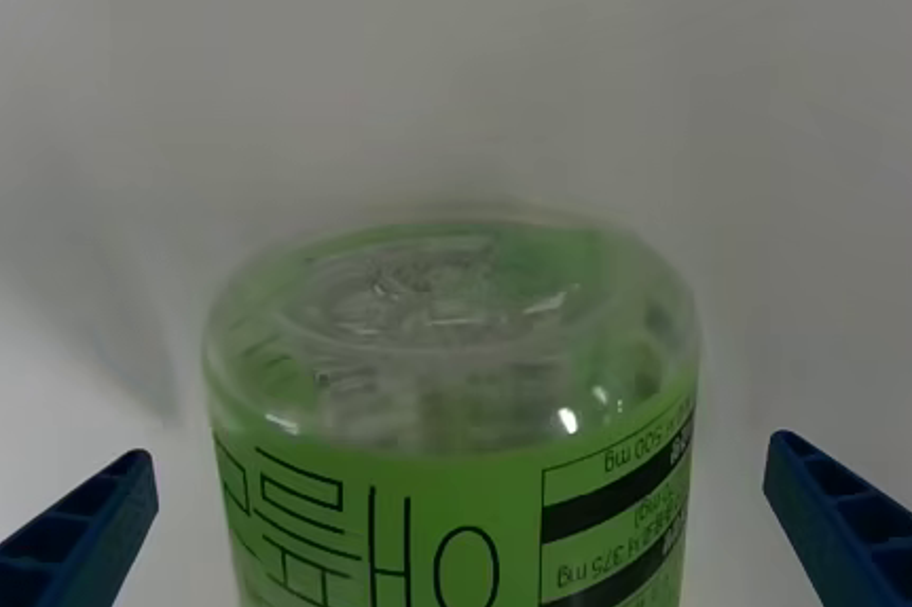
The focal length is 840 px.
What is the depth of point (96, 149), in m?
0.14
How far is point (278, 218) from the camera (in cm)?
14.1
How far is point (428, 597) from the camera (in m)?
0.09
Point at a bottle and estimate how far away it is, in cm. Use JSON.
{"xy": [456, 523], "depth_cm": 8.3}
